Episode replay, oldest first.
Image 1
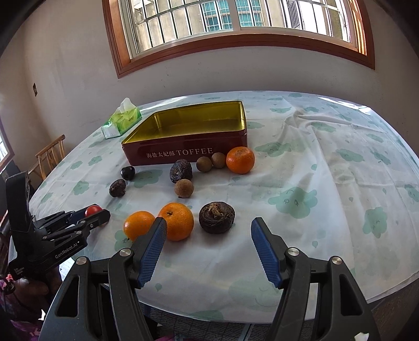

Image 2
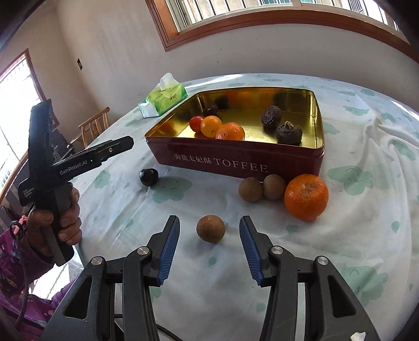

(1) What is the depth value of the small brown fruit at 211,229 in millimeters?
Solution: about 128mm
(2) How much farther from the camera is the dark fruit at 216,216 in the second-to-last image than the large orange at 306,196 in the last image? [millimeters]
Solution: 47mm
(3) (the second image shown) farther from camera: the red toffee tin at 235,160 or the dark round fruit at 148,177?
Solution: the dark round fruit
